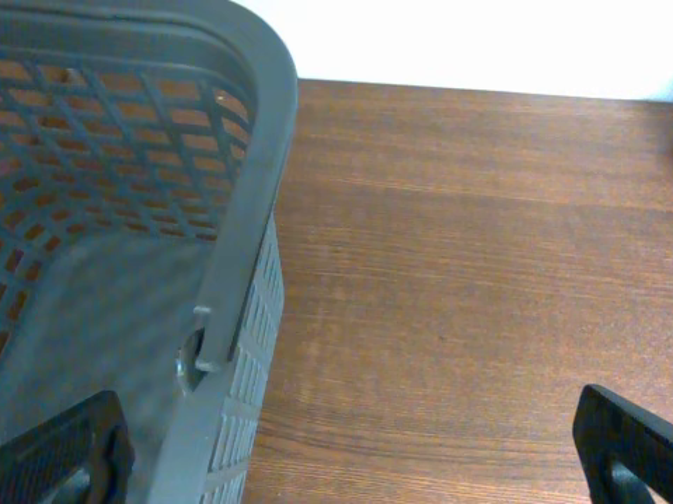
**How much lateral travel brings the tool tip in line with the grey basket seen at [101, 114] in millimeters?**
left 163 mm

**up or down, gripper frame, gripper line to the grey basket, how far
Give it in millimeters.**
up 25 mm

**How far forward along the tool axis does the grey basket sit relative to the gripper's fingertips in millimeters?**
232 mm

